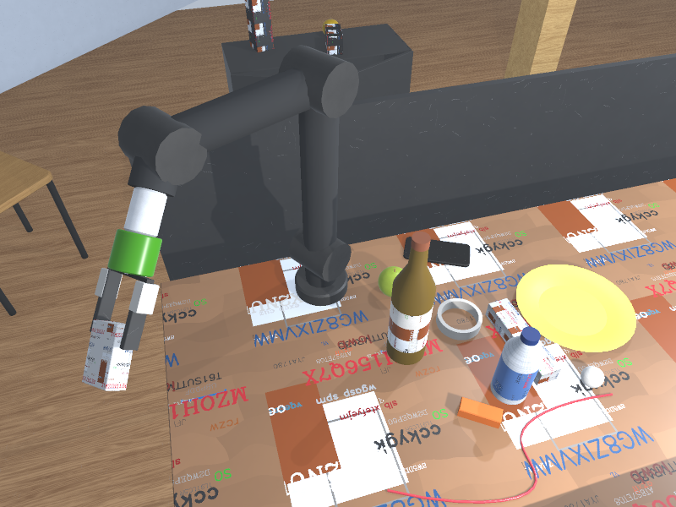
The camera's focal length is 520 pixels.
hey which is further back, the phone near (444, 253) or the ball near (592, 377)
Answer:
the phone
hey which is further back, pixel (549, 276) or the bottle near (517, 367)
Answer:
pixel (549, 276)
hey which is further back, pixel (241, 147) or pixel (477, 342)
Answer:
pixel (241, 147)
